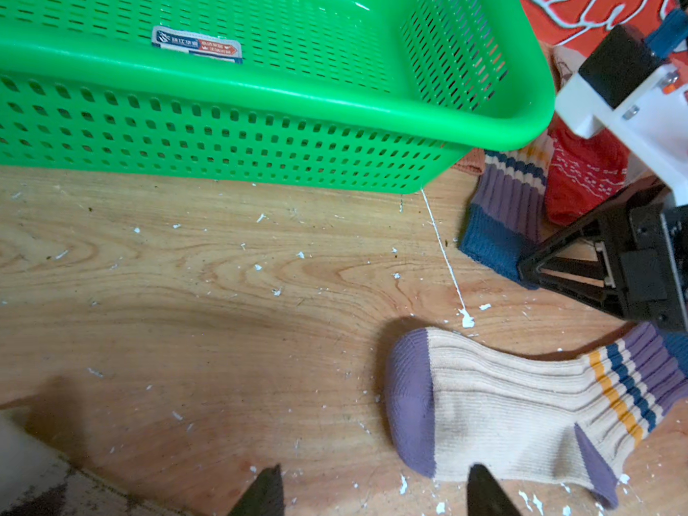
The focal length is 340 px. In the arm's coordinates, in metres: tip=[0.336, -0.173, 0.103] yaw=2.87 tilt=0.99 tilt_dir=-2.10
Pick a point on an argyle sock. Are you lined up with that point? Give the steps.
Argyle sock: at (87, 502)
Going straight down, the gripper lands at: (307, 479)
Gap right in the picture: about -0.086 m
Gap up in the picture: about -0.006 m
Picture right, in the arm's axes = (cos(yaw), sin(yaw)) = (cos(2.87), sin(2.87)) = (-0.963, 0.268)
Picture up, in the arm's axes = (-sin(yaw), cos(yaw)) = (-0.268, -0.963)
Move = gap right * picture right + gap up * picture up = -0.086 * (-0.963, 0.268) + (-0.006) * (-0.268, -0.963) = (0.084, -0.017) m
New position = tip + move = (0.336, -0.173) + (0.084, -0.017) = (0.420, -0.190) m
Distance to move = sqrt(0.084^2 + (-0.017)^2) = 0.086 m
Lined up (within 0.02 m)? 0.086 >= 0.02, so no
